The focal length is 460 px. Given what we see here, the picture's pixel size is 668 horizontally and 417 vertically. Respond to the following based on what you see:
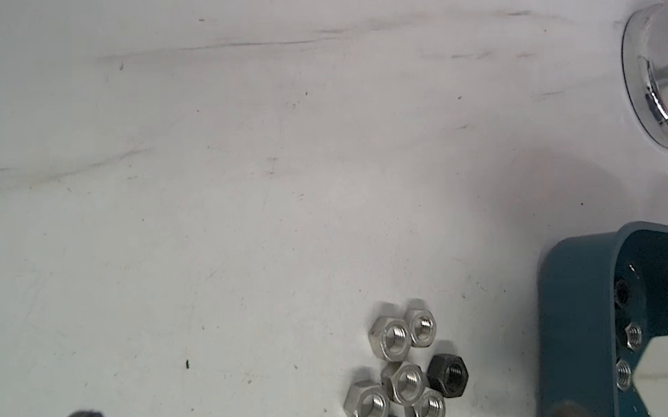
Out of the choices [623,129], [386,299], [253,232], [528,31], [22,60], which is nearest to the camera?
[22,60]

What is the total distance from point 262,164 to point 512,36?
0.854ft

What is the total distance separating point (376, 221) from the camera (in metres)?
0.310

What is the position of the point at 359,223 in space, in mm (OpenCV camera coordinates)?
(16, 8, 303)

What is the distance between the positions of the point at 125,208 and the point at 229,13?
0.122m

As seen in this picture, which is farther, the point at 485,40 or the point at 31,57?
the point at 485,40

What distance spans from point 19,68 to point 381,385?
0.263m

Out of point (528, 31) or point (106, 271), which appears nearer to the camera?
point (106, 271)

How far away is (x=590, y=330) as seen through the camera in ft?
1.113

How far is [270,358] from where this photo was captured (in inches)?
10.47

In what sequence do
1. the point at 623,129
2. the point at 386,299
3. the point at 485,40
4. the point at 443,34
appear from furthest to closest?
the point at 623,129 > the point at 485,40 > the point at 443,34 > the point at 386,299

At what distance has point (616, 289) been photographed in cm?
41.1

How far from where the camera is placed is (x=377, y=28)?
0.320 metres

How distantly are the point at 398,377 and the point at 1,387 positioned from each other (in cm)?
21.3

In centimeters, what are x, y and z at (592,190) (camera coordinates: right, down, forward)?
(23.3, -1.8, 43.6)

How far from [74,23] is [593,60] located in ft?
1.488

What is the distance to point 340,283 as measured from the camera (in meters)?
0.293

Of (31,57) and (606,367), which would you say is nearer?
(31,57)

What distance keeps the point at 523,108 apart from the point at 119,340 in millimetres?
344

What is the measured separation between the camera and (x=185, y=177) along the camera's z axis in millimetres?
244

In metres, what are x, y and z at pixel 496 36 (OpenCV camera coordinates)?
(0.135, -0.137, 0.386)

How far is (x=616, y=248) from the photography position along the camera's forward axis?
0.332 meters

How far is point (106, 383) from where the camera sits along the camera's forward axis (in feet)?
0.723
